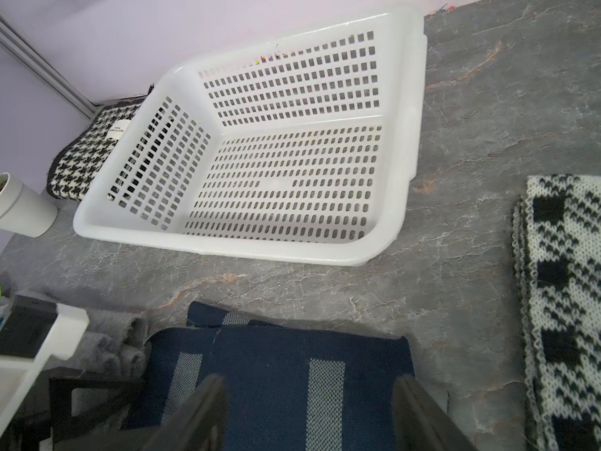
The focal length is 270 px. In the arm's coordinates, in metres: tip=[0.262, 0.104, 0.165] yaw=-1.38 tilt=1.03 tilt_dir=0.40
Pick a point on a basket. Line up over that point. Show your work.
Basket: at (260, 161)
Spot straight below the gripper: (365, 406)
Offset right in the image ≈ -0.117 m
Offset up in the image ≈ 0.277 m
Image right, in the arm's axes = (cos(yaw), sin(yaw)) = (cos(-1.38), sin(-1.38)) = (0.190, -0.982)
Image up, in the arm's axes = (-sin(yaw), cos(yaw)) = (0.982, 0.190)
Move = offset right × image right + offset up × image up = -0.117 × (0.190, -0.982) + 0.277 × (0.982, 0.190) = (0.250, 0.168) m
Target = tip + move = (0.262, 0.104) + (0.250, 0.168) = (0.512, 0.272) m
Length of the move = √(0.250² + 0.168²) = 0.301 m
Lined up already (within 0.02 m)? 0.301 ≥ 0.02, so no
